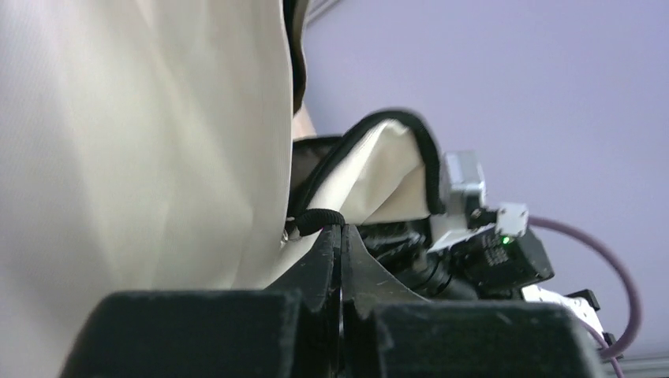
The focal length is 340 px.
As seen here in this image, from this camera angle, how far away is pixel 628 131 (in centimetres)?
63.7

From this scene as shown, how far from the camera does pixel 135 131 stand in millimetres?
162

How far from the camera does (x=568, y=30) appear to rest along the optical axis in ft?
2.175

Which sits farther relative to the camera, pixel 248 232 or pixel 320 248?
pixel 248 232

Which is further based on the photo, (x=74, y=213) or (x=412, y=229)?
(x=412, y=229)

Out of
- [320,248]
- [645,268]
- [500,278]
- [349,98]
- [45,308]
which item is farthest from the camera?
[349,98]

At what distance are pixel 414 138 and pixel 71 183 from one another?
173 millimetres

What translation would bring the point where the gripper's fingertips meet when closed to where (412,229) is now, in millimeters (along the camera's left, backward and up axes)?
(-57, -115, -12)

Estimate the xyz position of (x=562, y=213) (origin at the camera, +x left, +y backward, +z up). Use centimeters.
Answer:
(-46.6, -70.9, -5.2)

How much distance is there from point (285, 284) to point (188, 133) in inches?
5.05

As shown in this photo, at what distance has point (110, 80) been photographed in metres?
0.153

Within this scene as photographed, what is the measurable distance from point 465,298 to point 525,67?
599mm

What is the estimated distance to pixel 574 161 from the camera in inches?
27.00

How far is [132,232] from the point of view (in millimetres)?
162

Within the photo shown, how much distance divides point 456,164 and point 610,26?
0.624 metres

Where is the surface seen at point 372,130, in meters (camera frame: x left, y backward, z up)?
(-0.019, -0.194, 0.033)

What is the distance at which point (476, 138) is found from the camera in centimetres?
77.0

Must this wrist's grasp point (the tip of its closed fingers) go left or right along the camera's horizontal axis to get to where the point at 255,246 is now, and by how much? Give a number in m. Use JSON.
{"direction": "left", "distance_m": 0.046}

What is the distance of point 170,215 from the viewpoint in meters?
0.174

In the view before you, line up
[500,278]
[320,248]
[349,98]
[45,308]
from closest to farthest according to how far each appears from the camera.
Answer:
[320,248]
[45,308]
[500,278]
[349,98]

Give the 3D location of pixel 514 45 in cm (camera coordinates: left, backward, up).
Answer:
(-36.7, -71.0, 30.3)

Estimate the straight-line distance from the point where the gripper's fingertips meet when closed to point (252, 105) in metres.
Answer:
0.085

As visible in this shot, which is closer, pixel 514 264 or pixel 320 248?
pixel 320 248

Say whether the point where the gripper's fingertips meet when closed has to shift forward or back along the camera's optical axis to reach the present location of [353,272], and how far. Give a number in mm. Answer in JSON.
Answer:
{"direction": "back", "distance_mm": 59}

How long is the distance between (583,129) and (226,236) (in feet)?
2.449

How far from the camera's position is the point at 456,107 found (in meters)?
0.781
